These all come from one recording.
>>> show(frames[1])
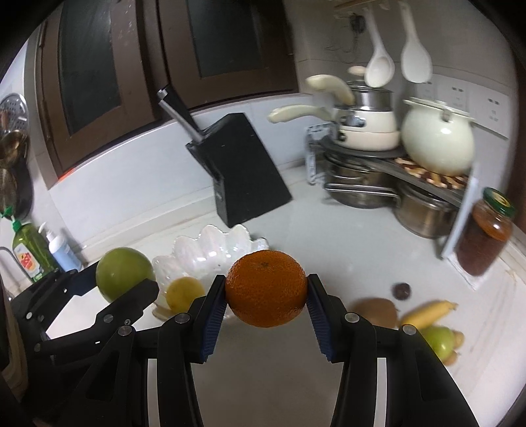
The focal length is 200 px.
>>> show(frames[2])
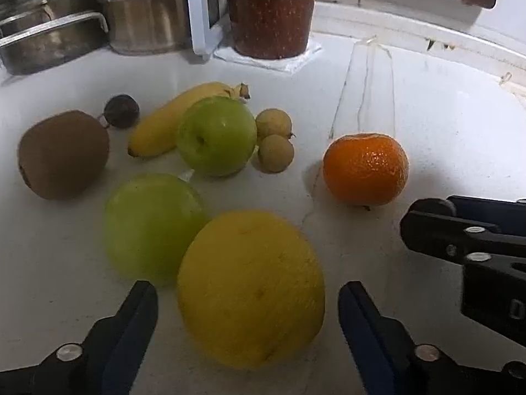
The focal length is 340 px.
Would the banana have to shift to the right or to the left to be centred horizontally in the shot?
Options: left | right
right
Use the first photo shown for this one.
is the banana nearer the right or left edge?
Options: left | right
right
